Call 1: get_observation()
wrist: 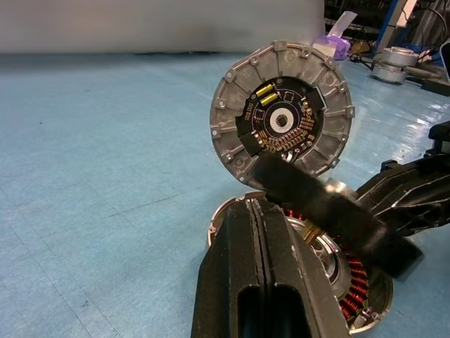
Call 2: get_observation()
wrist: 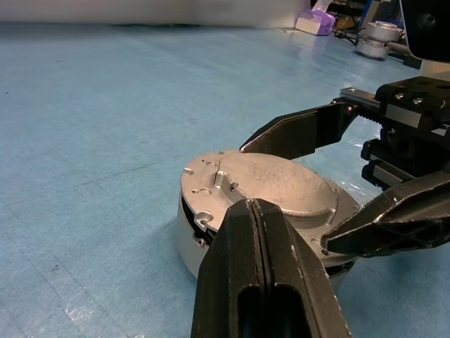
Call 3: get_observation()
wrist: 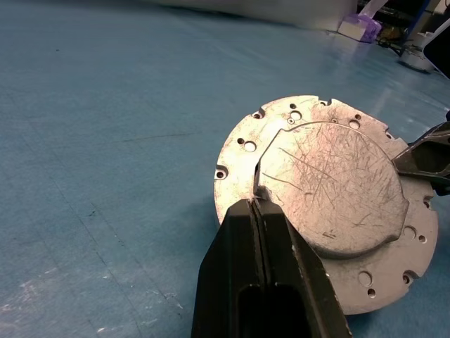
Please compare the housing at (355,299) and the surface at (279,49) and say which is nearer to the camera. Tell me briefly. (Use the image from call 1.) The housing at (355,299) is nearer the lens.
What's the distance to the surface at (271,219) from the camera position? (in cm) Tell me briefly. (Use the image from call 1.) About 8.2 centimeters.
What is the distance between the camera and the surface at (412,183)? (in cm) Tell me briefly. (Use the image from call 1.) 14.1 centimeters, roughly.
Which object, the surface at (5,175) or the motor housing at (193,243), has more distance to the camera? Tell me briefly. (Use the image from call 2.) Looks like the surface at (5,175).
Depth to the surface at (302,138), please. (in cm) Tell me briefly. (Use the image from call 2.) It's roughly 15.9 centimeters from the lens.
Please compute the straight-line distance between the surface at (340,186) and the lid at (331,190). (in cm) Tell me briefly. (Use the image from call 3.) ~0.4 centimeters
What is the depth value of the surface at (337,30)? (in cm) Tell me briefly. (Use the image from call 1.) Somewhere near 93.7 centimeters.
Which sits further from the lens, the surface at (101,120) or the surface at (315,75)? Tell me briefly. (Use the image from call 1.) The surface at (101,120), by depth.
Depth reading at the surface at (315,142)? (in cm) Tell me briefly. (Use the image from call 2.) Depth: 16.3 centimeters.
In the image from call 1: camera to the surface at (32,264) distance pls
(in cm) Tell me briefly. Roughly 14.4 centimeters from the viewpoint.
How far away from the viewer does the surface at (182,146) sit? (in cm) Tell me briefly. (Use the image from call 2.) Roughly 23.1 centimeters.
